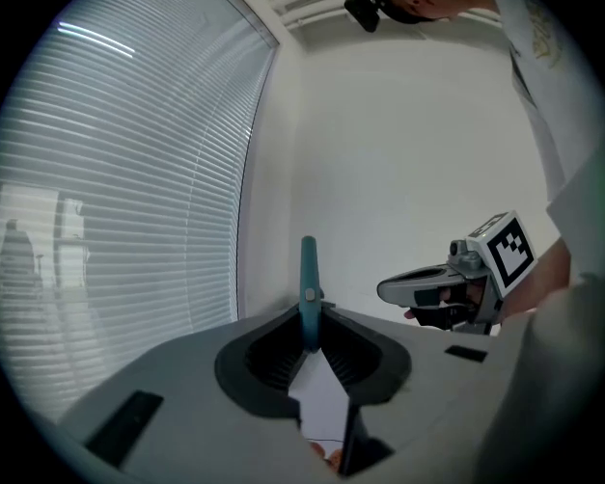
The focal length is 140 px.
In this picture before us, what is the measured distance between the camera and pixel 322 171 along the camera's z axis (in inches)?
25.41

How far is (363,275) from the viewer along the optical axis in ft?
1.80

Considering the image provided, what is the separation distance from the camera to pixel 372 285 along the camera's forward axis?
1.734ft

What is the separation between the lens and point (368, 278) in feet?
1.77

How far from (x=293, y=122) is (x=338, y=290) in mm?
944

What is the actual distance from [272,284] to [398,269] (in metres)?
0.51

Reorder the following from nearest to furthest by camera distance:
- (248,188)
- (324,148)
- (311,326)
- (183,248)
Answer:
(311,326) < (183,248) < (248,188) < (324,148)

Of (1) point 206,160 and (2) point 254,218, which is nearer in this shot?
(1) point 206,160

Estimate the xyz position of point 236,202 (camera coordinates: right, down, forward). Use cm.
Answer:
(-21.6, -12.8, 44.7)

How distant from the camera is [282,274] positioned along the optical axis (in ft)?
2.19

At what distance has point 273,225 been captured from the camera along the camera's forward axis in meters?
0.61

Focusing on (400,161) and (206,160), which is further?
(400,161)

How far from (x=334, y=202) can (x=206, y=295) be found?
1.929 ft

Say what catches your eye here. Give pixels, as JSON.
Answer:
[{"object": "teal utility knife", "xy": [309, 275]}]

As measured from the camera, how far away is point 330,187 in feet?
2.06

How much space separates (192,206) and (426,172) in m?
0.82

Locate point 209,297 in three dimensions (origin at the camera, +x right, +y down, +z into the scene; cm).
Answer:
(-27.6, 16.6, 37.9)

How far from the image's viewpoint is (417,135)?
0.45 metres
